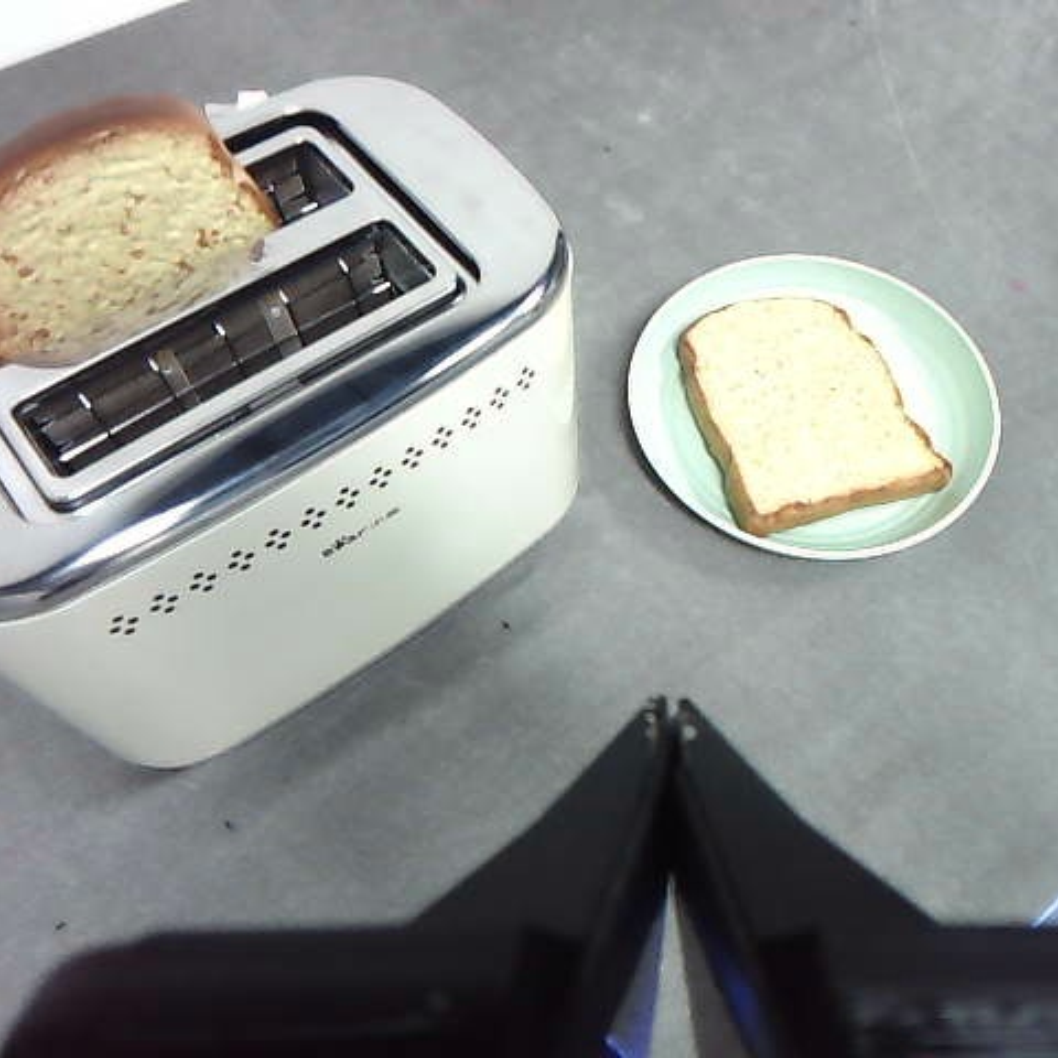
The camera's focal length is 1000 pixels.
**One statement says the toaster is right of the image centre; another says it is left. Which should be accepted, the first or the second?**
the second

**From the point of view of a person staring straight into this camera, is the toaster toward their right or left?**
right

